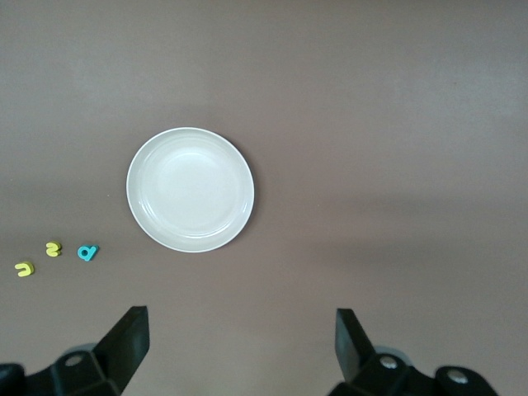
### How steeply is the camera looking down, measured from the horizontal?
approximately 77°

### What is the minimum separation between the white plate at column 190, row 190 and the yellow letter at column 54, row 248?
approximately 0.149 m

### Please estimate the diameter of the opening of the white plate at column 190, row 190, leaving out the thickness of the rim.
approximately 0.187 m

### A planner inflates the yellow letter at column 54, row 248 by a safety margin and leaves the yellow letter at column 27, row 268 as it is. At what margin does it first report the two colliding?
approximately 0.040 m

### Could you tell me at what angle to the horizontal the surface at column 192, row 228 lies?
approximately 3°

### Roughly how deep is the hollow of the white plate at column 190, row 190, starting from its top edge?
approximately 0.019 m

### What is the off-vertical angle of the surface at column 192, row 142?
approximately 68°

